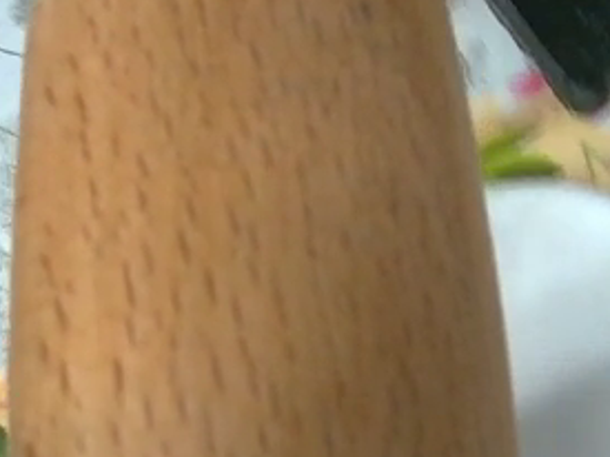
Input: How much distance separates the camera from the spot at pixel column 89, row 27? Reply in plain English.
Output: Relative to the camera, the spot at pixel column 89, row 27 sits at a depth of 6.7 cm.
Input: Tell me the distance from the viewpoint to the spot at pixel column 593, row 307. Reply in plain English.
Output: From the lens, the spot at pixel column 593, row 307 is about 23.5 cm away.
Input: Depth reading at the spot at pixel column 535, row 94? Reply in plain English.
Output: In this image, the depth of the spot at pixel column 535, row 94 is roughly 28.0 cm.
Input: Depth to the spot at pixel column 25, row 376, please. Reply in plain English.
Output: The image puts the spot at pixel column 25, row 376 at a depth of 5.9 cm.
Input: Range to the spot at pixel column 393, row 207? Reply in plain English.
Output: The spot at pixel column 393, row 207 has a depth from the camera of 6.1 cm.
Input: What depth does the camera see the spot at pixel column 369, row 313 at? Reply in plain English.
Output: The spot at pixel column 369, row 313 sits 5.6 cm from the camera.
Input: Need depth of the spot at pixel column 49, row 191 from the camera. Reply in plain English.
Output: Along the camera's viewing axis, the spot at pixel column 49, row 191 is 6.3 cm out.
